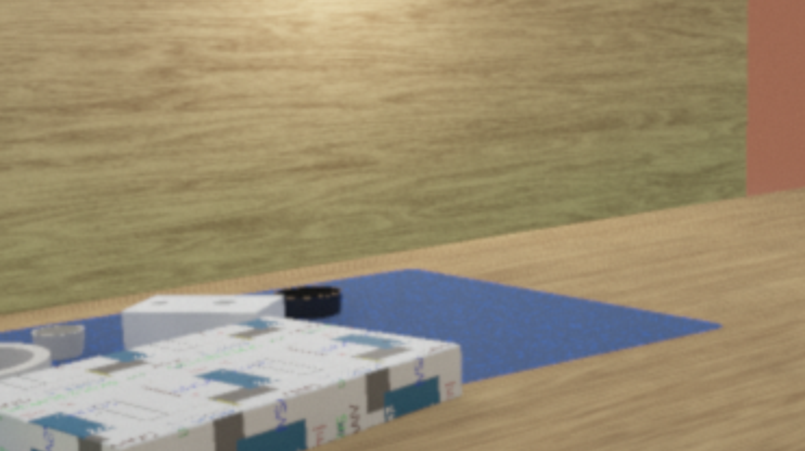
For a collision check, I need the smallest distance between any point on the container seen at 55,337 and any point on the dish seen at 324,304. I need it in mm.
152 millimetres
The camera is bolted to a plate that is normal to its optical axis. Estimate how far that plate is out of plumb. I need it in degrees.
7 deg
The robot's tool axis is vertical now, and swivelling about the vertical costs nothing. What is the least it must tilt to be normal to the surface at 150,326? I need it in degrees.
90 deg
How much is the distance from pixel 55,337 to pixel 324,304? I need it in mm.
201 millimetres
